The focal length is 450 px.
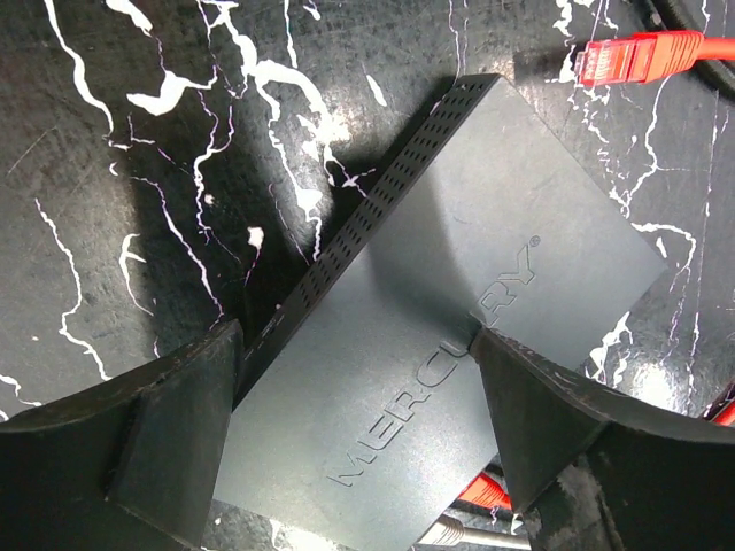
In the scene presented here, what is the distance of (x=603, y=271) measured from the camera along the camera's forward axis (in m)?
0.15

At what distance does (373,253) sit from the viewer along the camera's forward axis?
0.13 meters

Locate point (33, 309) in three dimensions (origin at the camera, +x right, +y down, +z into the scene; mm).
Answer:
(-103, 9, 135)

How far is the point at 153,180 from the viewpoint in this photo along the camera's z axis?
0.13 metres

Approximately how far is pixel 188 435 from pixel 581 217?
0.13m

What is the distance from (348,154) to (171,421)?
0.09 metres

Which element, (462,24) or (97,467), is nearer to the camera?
(97,467)

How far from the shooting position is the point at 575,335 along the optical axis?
16.1 cm

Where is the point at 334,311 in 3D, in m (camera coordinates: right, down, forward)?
(-0.010, 0.009, 0.132)

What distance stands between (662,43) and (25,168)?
7.36 inches

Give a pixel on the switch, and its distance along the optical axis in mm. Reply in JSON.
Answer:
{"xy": [459, 287], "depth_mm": 140}

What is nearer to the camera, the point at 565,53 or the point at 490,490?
the point at 565,53

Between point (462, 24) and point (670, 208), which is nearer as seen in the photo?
point (462, 24)

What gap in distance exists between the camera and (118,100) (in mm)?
121

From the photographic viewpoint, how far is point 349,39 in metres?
0.13

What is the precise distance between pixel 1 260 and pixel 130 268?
0.03m

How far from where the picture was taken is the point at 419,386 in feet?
0.49

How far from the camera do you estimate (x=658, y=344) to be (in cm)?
21.1
